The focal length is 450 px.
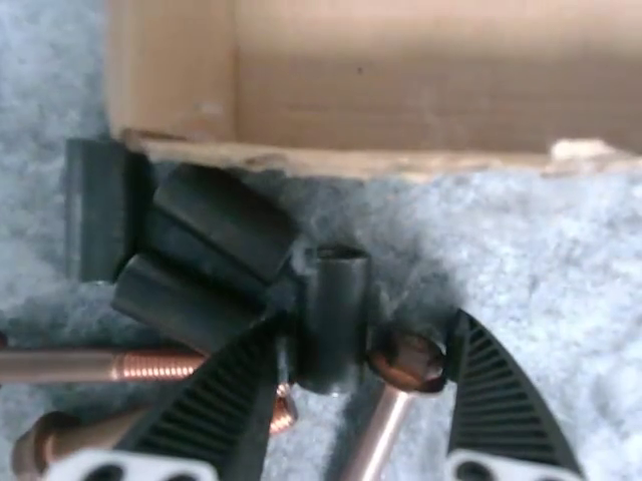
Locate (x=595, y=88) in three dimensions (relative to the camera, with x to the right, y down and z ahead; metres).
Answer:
(0.064, -0.037, 0.110)

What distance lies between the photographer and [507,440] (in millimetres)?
82

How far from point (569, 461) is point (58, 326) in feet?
0.42

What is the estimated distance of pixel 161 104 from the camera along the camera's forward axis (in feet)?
0.25

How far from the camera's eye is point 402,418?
118 millimetres

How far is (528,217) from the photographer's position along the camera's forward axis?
0.382ft

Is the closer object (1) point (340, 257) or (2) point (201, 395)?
(2) point (201, 395)

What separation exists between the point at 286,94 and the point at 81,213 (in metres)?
0.06

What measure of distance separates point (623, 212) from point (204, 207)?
0.341 ft

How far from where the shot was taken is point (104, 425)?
0.399 ft

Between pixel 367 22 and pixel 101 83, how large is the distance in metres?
0.07

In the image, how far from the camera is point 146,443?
0.249 ft

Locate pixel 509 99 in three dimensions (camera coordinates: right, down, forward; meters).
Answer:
(0.043, -0.035, 0.111)

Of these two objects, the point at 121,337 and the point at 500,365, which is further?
the point at 121,337

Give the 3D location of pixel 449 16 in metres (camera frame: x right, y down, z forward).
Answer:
(0.028, -0.054, 0.110)

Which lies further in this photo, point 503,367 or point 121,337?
point 121,337

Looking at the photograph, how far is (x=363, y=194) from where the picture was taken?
118mm

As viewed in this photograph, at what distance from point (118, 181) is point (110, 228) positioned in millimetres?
11

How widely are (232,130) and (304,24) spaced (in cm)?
3.1

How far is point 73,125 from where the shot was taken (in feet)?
0.39

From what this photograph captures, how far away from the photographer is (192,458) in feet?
0.25
